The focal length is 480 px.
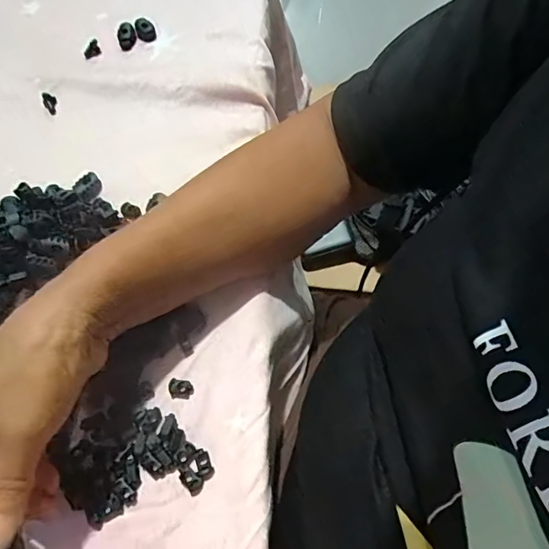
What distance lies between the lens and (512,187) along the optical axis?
21.6cm

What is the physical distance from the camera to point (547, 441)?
167 millimetres

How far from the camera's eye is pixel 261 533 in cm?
28.8

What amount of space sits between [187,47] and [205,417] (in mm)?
340

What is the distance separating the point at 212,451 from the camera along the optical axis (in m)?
0.305

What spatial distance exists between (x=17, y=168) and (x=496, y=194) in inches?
15.02

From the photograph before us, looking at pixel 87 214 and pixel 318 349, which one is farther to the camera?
pixel 318 349

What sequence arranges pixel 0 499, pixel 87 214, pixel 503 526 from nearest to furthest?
1. pixel 503 526
2. pixel 0 499
3. pixel 87 214

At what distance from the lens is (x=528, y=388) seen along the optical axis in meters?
0.179

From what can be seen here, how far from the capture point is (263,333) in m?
0.340

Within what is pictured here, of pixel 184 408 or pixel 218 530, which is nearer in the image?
pixel 218 530

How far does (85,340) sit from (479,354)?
0.635 ft

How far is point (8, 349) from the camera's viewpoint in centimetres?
24.1

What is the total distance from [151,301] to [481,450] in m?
0.193

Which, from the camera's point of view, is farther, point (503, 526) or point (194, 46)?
point (194, 46)

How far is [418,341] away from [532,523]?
95 mm

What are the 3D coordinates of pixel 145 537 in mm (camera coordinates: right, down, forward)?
(-78, 159, 290)

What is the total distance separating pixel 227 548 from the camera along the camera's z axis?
0.285 m

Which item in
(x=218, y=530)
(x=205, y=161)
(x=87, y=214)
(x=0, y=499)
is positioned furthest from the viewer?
(x=205, y=161)

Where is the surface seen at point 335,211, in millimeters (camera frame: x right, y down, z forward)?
(44, -45, 343)

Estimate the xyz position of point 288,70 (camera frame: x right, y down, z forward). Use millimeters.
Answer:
(17, -252, 594)

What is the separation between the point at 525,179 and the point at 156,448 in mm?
256

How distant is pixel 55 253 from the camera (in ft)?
1.083
